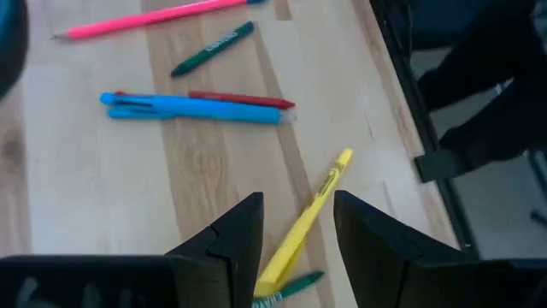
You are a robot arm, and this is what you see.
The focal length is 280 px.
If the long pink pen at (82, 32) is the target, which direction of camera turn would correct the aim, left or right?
left
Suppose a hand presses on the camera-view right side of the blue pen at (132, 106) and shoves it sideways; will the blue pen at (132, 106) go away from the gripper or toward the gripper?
away from the gripper
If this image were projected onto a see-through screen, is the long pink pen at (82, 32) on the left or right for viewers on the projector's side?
left
